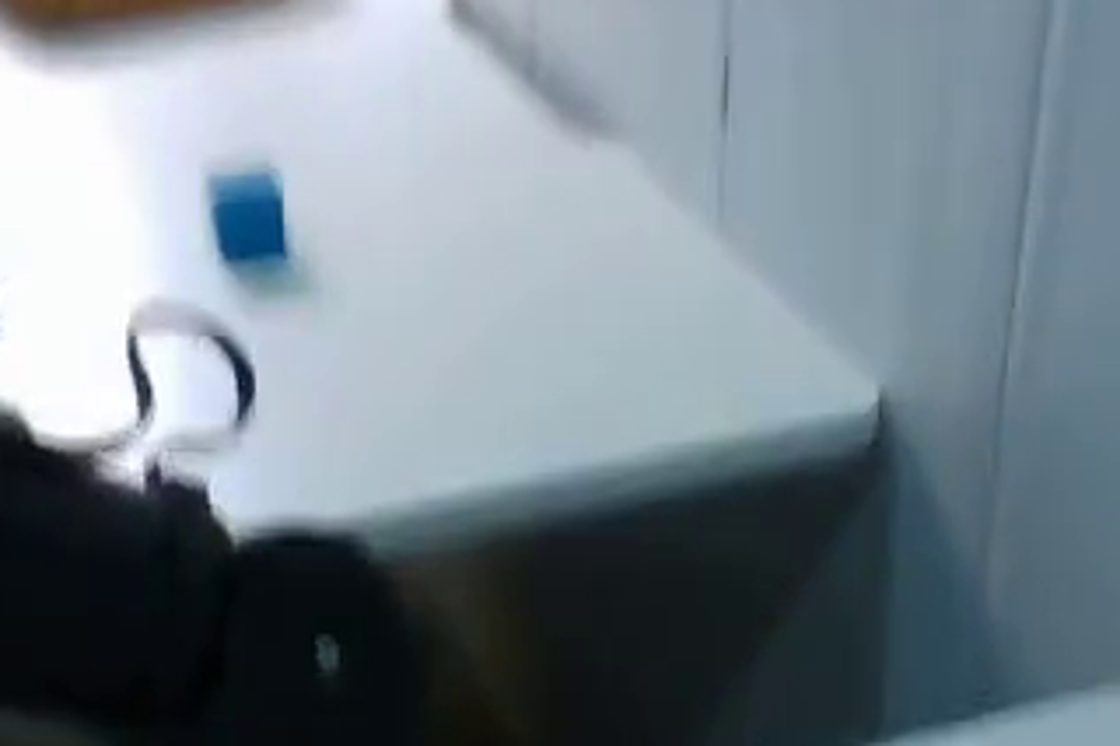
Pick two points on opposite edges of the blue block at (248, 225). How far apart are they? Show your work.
True span ≈ 6.6 cm
Edge pixels: (242, 174), (254, 268)
Span in the image = √((254 - 242)² + (268 - 174)²) = 95 px
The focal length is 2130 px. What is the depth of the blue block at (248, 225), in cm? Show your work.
Depth = focal length · true span / span in the image = 2130 · 6.6 / 95 = 148.0 cm
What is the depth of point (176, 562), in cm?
43.7
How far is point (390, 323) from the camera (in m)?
1.45
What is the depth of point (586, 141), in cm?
173.8
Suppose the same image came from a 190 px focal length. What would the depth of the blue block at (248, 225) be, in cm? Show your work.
Depth = focal length · true span / span in the image = 190 · 6.6 / 95 = 13.2 cm
